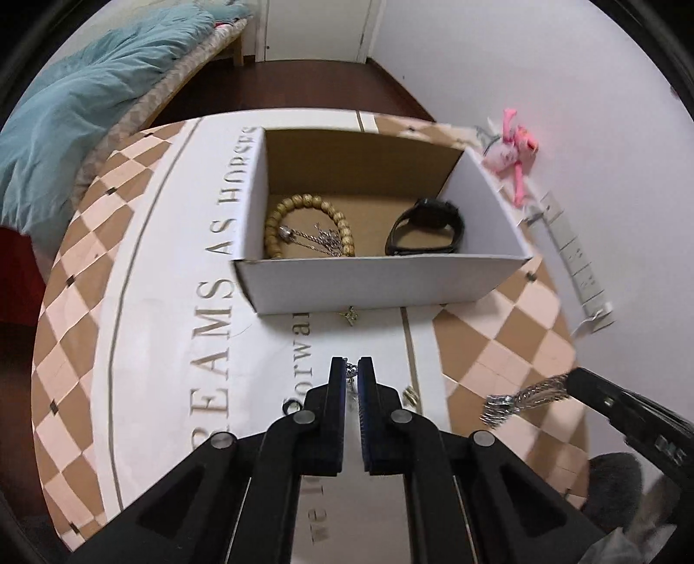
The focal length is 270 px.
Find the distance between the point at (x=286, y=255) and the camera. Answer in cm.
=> 19.7
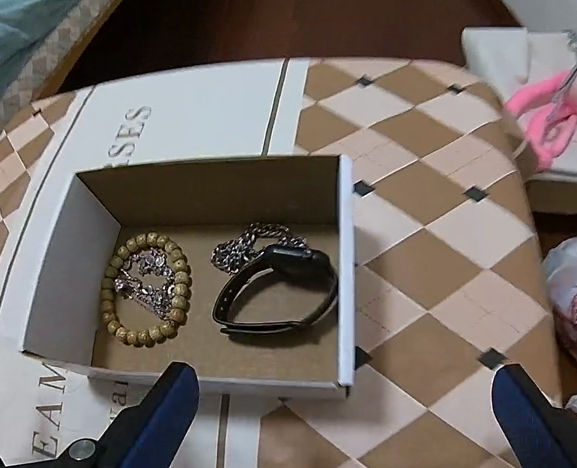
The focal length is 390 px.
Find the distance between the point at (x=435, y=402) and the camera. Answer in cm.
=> 20.0
